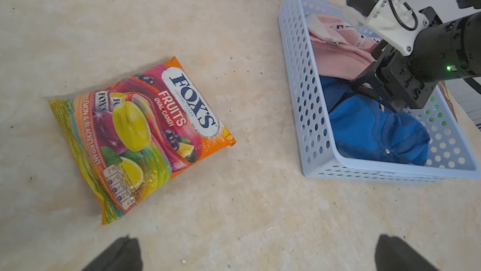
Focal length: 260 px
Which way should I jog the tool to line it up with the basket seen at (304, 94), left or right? Right
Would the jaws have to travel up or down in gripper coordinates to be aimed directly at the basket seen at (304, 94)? Down
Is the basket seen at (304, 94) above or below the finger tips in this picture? Above
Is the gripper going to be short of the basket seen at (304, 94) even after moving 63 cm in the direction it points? No
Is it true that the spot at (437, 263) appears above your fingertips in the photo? No
